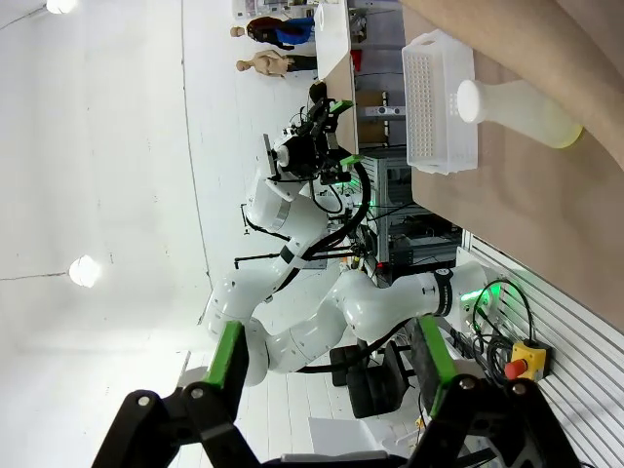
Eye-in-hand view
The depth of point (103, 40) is 3.49 metres.
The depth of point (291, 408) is 2.83 metres.
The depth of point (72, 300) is 4.47 metres.
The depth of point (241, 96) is 3.99 metres.
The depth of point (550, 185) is 0.44 metres.
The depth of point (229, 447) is 0.08 metres.
